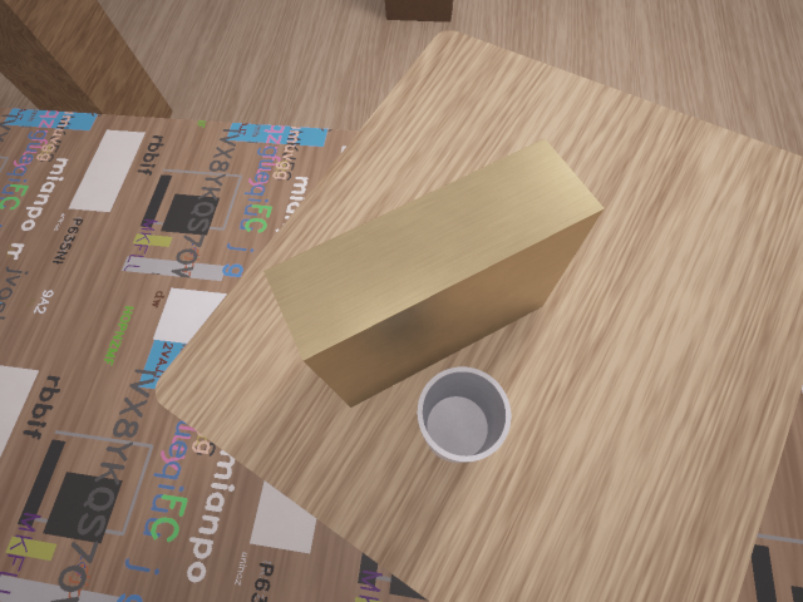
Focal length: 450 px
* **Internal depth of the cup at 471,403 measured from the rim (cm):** 6.4 cm
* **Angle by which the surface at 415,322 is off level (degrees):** 90°
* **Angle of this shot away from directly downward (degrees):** 23°
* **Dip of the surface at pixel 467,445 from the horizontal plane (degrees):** 0°
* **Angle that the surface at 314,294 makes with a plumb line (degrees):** 90°
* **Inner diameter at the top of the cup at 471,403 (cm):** 4.5 cm
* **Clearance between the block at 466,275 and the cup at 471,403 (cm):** 2.1 cm
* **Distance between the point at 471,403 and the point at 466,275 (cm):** 12.9 cm
